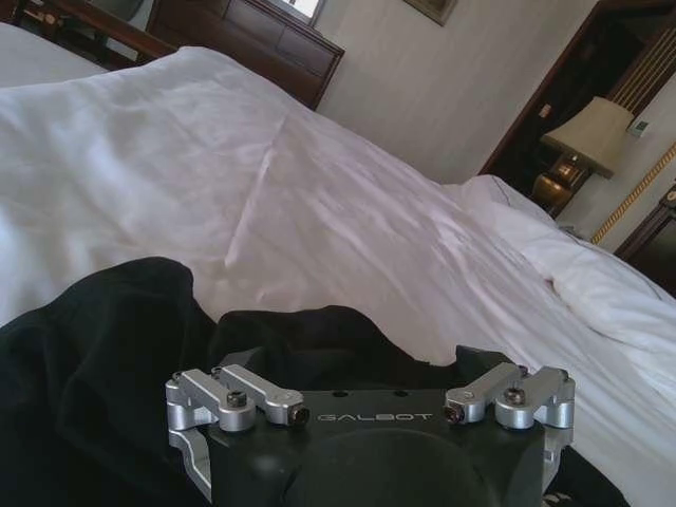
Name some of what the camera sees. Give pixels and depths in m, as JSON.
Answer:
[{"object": "black fabric", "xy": [85, 371], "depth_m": 0.159}]

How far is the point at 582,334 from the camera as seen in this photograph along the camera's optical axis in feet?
2.469

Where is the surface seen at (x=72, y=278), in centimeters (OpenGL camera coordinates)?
(-15.6, -1.2, -24.2)

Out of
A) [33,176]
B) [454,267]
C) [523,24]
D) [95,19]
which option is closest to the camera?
[33,176]

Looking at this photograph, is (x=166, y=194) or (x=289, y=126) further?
(x=289, y=126)

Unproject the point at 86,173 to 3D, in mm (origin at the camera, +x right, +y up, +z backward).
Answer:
(-229, 76, -374)

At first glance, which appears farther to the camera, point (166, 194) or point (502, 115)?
point (502, 115)

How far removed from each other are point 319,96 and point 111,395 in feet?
9.437

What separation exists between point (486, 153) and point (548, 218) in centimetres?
232.1

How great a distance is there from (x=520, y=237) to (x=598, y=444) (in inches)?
30.13

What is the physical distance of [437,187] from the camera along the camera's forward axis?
1.460 m

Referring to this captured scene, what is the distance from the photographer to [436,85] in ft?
10.655

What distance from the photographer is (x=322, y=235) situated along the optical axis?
0.512m

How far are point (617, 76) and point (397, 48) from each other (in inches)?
60.54

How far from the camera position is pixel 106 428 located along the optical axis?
0.154 meters

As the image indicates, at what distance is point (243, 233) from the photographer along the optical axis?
39.5 centimetres

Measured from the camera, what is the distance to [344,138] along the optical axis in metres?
1.206

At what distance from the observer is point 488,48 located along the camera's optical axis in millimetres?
3155
